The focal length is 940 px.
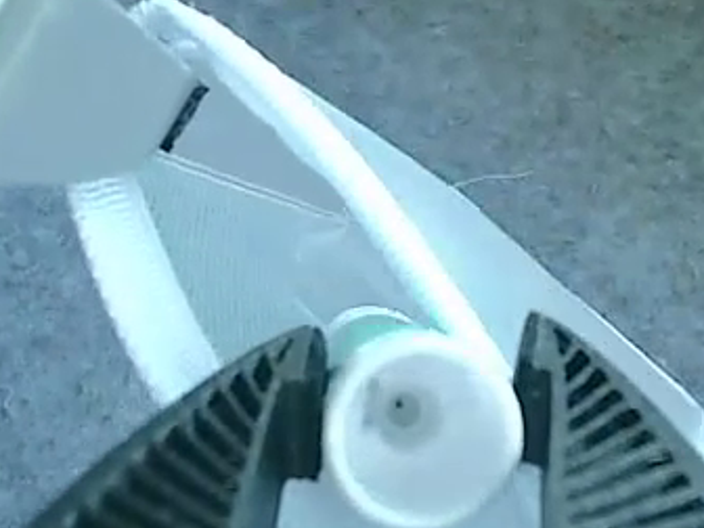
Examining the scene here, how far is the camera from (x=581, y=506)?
9.3 centimetres

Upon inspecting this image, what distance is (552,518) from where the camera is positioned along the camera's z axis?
0.092 meters

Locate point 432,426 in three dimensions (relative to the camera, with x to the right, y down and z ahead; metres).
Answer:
(0.010, 0.020, 0.120)

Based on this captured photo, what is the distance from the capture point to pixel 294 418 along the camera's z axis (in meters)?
0.117

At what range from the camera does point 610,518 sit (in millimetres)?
91

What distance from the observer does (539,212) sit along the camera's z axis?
411mm

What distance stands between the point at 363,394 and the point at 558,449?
0.091ft

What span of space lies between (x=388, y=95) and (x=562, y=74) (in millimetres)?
88

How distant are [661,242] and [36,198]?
27.5cm

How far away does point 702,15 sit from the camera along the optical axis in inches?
18.93

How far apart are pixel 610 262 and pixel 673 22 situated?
16.4 centimetres

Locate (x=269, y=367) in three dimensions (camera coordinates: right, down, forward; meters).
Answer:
(-0.010, 0.013, 0.120)

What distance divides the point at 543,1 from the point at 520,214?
15.0 cm

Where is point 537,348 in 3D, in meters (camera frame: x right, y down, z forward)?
(0.024, 0.011, 0.123)

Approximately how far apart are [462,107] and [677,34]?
0.407ft

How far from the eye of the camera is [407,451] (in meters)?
0.122

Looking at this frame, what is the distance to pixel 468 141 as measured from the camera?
440 millimetres

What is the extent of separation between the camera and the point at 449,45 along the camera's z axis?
480 mm
